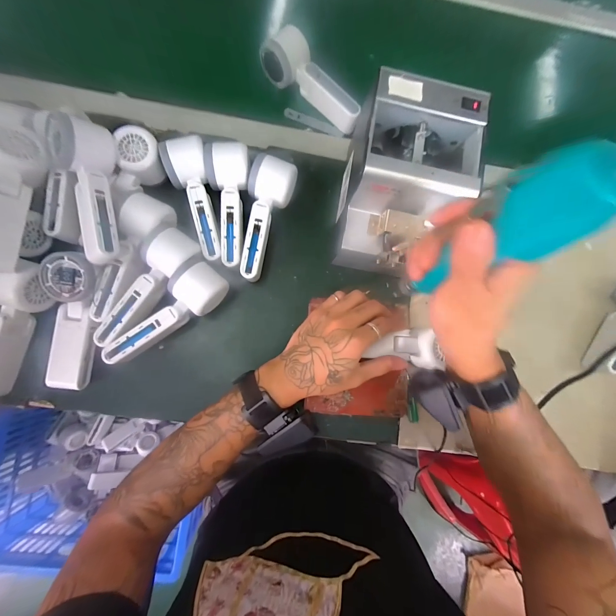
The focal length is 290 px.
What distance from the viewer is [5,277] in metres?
0.314

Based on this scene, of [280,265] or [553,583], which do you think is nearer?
[553,583]

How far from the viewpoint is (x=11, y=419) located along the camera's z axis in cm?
61.2

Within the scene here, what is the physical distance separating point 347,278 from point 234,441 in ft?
0.841

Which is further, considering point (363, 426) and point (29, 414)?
point (29, 414)

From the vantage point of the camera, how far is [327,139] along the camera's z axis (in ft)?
1.466

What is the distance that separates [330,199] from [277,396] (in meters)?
0.297

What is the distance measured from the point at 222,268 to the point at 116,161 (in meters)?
0.178

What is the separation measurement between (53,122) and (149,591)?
1.610 ft

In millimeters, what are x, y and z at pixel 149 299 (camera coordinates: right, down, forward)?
(-198, -11, 356)

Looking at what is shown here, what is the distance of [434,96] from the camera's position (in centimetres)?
29.4

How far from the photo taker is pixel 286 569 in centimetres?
26.5

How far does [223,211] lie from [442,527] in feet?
4.362

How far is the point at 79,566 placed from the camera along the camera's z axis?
24.7 centimetres

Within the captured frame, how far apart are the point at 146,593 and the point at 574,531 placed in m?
0.395

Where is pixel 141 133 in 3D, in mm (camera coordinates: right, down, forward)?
(-205, -216, 352)

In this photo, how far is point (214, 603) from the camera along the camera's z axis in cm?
23.4

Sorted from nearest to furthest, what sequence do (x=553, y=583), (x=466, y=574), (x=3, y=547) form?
(x=553, y=583) < (x=3, y=547) < (x=466, y=574)

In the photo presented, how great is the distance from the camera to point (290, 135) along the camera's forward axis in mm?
451

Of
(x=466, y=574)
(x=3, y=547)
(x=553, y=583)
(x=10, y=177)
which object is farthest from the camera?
(x=466, y=574)

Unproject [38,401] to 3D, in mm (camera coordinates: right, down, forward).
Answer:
(-334, 116, 353)

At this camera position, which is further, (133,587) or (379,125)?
(379,125)

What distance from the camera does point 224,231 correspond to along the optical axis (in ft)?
1.214
